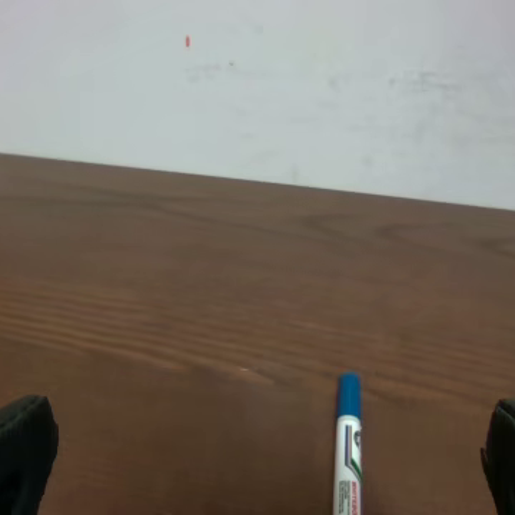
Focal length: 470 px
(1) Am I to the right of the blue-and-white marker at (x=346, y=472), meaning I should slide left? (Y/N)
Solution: N.
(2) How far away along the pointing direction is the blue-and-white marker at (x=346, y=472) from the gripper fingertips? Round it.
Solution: Approximately 10 centimetres.
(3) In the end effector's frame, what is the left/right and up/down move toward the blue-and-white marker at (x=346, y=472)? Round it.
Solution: Right: 4 centimetres, then down: 14 centimetres.
